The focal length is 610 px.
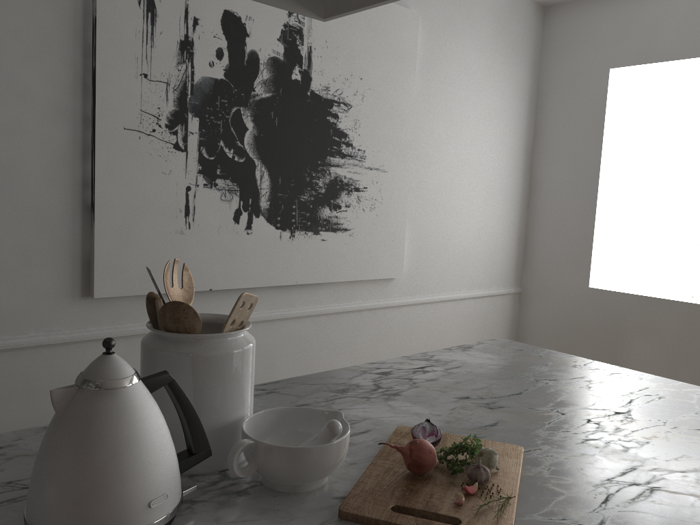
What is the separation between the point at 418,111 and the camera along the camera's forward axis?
3115 millimetres

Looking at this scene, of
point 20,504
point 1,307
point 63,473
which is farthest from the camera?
point 1,307

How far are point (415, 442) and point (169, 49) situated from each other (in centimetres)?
180

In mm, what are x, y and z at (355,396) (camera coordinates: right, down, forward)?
(11, 282, 1279)

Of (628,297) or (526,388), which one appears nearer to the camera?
(526,388)

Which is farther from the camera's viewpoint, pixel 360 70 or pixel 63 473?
pixel 360 70

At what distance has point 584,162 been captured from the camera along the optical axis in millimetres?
3580

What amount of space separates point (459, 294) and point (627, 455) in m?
2.47

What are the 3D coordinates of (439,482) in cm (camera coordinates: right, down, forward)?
(13, 32, 88)

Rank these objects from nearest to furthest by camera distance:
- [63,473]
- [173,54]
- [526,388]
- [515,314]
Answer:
[63,473]
[526,388]
[173,54]
[515,314]

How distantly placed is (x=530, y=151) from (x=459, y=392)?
9.24 feet

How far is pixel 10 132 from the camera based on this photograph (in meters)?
1.91

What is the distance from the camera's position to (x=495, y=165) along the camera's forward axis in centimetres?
360

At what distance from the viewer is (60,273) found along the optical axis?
2.06 m

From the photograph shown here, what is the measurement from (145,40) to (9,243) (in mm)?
824

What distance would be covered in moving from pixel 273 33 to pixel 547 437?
1952mm

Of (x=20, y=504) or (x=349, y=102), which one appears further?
(x=349, y=102)

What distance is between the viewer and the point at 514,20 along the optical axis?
356cm

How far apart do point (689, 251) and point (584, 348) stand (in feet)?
2.70

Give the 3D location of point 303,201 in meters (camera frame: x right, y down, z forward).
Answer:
(-0.20, -0.27, 2.65)

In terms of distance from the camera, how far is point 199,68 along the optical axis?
88.9 inches

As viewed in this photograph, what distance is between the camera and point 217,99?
232 centimetres

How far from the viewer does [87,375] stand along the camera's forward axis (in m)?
0.70
